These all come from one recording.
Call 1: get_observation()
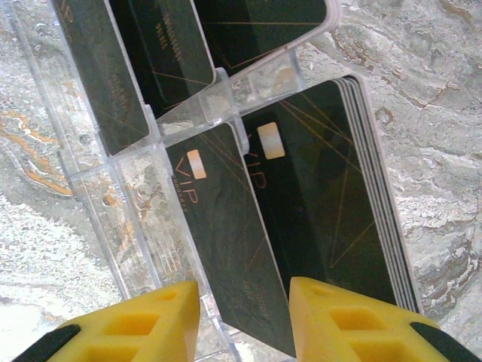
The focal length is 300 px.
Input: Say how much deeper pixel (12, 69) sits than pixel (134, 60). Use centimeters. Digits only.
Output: 5.1
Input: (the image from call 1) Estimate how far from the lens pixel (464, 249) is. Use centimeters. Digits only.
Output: 22.2
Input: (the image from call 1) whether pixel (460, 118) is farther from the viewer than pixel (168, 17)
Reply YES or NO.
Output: YES.
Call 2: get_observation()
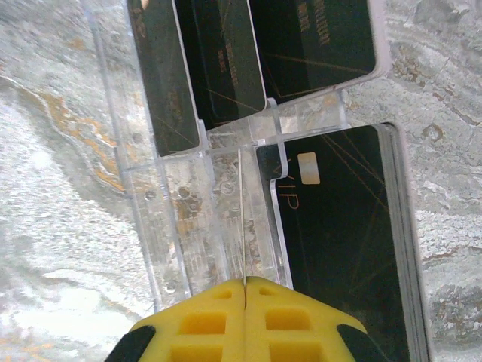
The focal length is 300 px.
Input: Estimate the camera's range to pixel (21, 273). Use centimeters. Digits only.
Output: 18.7
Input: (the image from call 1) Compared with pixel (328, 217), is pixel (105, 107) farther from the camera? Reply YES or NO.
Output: YES.
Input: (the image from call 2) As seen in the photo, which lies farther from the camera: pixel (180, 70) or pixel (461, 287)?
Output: pixel (461, 287)
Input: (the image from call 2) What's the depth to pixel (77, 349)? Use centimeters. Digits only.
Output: 19.4
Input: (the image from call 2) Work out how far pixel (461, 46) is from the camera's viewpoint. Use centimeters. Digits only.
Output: 19.5
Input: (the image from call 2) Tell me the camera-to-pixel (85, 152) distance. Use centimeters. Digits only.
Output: 18.3
